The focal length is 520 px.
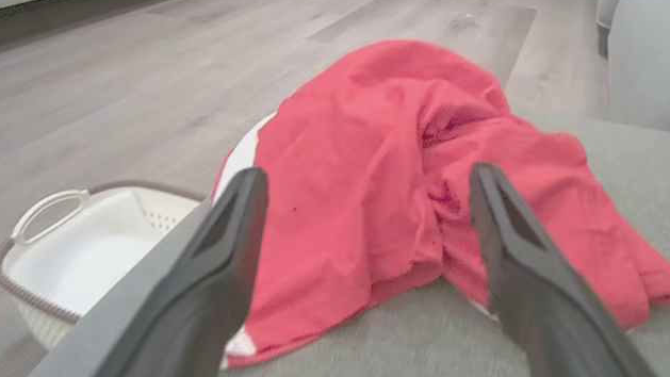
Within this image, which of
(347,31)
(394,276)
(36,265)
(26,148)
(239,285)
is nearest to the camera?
(239,285)

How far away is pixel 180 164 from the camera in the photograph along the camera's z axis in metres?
1.13

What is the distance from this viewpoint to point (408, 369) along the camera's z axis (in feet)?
0.84

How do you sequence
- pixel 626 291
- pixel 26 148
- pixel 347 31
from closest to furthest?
pixel 626 291 → pixel 26 148 → pixel 347 31

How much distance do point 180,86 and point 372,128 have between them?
49.65 inches

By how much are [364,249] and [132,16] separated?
2.06 m

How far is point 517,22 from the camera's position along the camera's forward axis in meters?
2.10

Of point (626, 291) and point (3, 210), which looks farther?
point (3, 210)

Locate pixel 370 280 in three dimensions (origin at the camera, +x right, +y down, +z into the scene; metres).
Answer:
(0.019, 0.047, 0.275)

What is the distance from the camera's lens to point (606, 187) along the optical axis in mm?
365

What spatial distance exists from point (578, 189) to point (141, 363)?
26.7 cm

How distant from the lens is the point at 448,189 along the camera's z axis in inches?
10.95

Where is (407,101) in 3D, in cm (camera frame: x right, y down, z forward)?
(4.4, -5.3, 30.9)

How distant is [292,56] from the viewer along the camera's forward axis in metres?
1.69

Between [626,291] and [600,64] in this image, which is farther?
[600,64]

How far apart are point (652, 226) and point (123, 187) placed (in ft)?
2.24

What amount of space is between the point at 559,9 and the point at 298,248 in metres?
2.47

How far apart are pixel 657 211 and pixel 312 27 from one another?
1.77m

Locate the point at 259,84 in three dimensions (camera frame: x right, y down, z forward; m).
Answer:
(-0.216, -0.299, 1.486)

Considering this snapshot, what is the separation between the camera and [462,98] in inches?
12.31

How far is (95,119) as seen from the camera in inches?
50.83

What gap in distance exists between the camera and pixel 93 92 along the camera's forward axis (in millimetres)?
1432

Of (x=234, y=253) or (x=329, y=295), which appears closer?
(x=234, y=253)
